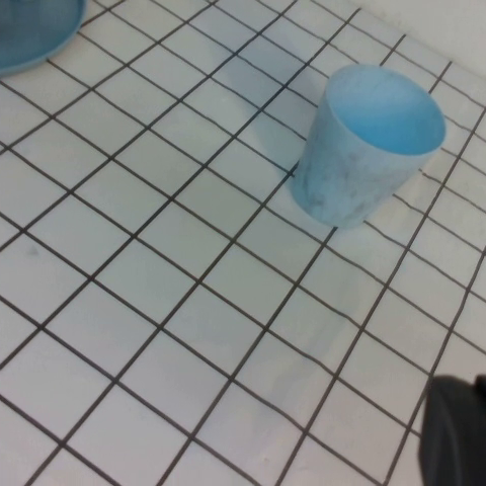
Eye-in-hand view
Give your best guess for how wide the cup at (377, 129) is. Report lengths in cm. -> 6.8
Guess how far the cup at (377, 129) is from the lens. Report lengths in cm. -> 41.2
